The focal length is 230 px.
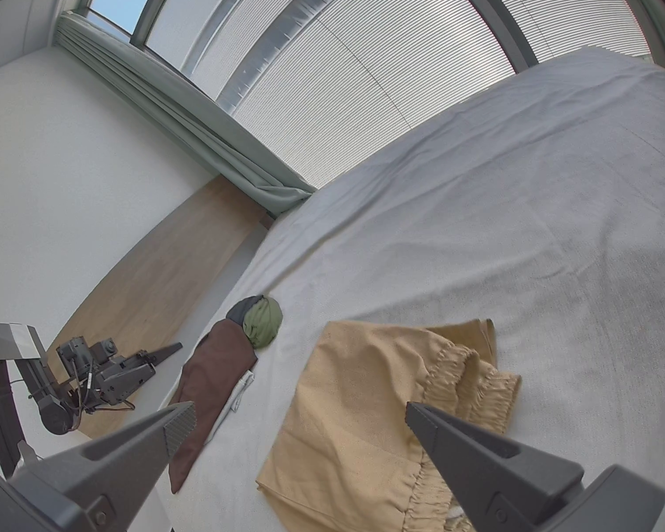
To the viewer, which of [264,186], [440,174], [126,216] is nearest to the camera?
[440,174]

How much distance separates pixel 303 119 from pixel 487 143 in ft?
3.124

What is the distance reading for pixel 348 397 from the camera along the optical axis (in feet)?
0.729

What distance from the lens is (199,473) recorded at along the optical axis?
0.902 ft

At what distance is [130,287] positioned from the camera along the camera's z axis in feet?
2.337

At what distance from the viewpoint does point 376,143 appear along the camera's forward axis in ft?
3.709

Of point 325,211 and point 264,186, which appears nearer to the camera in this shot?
point 325,211

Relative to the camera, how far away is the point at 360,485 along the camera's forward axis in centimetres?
12.4

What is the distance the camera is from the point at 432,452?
2.65 inches

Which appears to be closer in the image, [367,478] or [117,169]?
[367,478]

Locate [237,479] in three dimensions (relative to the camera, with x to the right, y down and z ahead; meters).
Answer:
(-0.132, 0.317, 0.231)

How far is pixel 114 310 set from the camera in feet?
2.072

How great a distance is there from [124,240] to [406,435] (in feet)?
3.911

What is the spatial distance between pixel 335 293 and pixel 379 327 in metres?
0.177

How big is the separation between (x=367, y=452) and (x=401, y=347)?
0.107 m

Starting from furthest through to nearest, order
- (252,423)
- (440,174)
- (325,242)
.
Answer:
(325,242), (440,174), (252,423)

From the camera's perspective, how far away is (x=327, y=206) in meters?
0.898

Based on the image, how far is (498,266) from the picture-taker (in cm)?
24.1

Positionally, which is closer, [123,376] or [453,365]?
[453,365]

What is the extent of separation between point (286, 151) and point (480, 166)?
1.083 m

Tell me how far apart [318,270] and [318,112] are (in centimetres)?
95.2

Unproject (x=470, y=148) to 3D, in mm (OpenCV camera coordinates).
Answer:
(328, -278, 476)

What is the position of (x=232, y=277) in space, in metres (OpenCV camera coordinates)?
(-0.516, 0.053, 1.105)
